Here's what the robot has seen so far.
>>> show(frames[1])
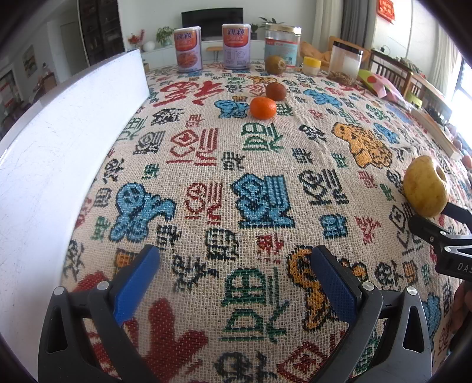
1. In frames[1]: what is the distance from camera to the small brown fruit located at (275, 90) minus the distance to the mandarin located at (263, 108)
0.036 m farther.
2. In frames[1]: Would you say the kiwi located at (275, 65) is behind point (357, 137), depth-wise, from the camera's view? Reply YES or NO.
YES
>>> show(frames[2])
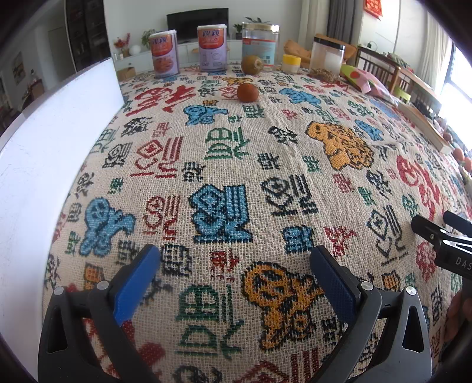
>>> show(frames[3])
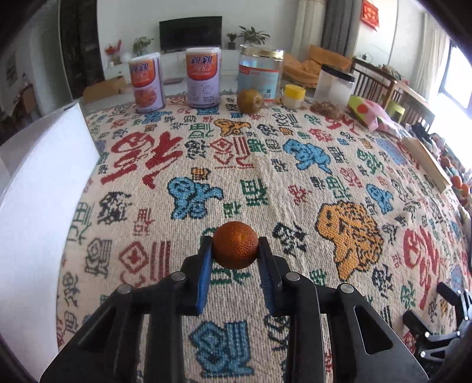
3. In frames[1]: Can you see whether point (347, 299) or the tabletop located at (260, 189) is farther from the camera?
The farther one is the tabletop located at (260, 189).
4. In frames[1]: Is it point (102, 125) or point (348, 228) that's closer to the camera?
Should be point (348, 228).
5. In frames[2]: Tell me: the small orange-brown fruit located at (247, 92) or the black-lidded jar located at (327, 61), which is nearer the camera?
The small orange-brown fruit is closer.
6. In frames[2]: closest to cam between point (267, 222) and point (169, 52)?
Should be point (267, 222).
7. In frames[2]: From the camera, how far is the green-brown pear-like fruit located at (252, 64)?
0.310 m from the camera.
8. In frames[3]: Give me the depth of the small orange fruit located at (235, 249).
Roughly 0.097 m from the viewpoint.
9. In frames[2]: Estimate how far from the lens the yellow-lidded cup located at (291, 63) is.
0.340 m.
